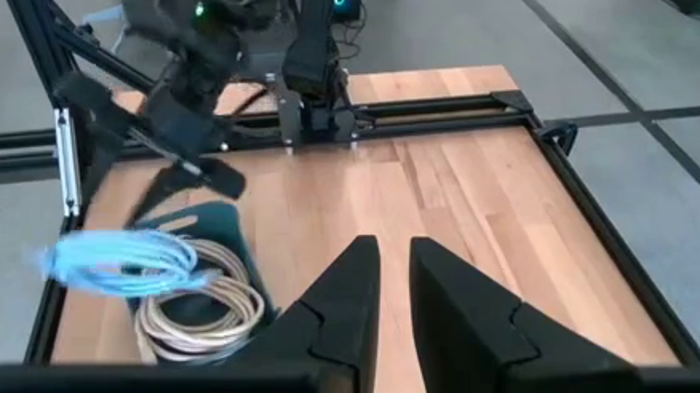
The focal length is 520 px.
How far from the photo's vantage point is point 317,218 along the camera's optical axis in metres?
0.75

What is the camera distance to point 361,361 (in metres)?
0.07

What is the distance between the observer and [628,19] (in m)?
3.02

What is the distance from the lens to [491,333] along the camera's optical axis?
0.07 m

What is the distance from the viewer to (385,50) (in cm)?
268.3

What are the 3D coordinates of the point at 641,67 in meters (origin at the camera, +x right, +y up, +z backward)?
(1.511, 0.668, -2.649)

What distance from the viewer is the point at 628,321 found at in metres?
0.65

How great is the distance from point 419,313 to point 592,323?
632mm

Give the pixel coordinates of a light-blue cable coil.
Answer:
[120, 261]

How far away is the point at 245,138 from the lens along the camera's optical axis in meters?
0.84

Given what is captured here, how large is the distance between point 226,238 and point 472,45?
2.42 metres

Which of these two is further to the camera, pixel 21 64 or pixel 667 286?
pixel 21 64

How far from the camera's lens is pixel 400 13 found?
297.4 cm

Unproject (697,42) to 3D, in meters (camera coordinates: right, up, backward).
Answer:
(1.950, 0.865, -2.852)

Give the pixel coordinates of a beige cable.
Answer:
[205,309]

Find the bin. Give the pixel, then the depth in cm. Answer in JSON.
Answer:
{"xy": [221, 224], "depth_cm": 61.9}

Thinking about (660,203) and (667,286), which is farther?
(660,203)

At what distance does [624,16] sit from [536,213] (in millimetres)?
2856

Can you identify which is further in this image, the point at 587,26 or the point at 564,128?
the point at 587,26

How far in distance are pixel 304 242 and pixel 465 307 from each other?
2.143ft
